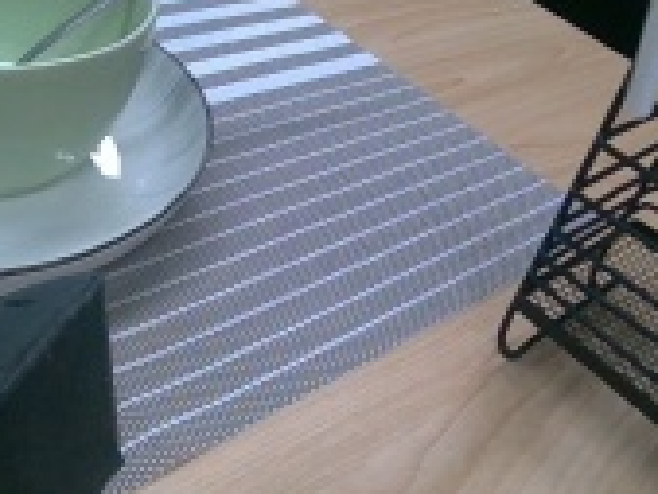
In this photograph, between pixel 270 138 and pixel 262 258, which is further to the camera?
pixel 270 138

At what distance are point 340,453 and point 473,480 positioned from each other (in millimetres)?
42

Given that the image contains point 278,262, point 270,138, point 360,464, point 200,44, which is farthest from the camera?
point 200,44

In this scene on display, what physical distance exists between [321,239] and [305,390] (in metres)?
0.08

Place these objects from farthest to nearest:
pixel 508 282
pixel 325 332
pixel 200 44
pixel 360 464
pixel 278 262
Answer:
pixel 200 44
pixel 508 282
pixel 278 262
pixel 325 332
pixel 360 464

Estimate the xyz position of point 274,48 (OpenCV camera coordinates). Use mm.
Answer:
(-28, -101, 435)

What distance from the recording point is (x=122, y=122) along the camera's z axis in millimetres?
336

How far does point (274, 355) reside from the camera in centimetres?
27.7

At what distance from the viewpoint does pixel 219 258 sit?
0.31 meters

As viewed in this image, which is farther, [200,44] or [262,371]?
[200,44]

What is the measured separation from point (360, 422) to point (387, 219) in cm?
10.6

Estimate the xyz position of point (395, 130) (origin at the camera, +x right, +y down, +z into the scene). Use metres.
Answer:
(0.031, -0.055, 0.399)

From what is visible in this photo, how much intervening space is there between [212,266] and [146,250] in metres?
0.02

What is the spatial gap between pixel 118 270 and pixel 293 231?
7.0cm

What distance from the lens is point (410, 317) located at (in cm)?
30.5

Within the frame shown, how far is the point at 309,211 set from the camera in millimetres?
339

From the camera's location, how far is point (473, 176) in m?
0.38

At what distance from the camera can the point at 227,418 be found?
10.01 inches

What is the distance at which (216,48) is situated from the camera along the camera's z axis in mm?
423

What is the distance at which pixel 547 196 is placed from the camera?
385 millimetres

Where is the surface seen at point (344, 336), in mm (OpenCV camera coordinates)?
(6, 31, 291)

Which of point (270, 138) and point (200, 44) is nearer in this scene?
point (270, 138)

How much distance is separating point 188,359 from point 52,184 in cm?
8.5
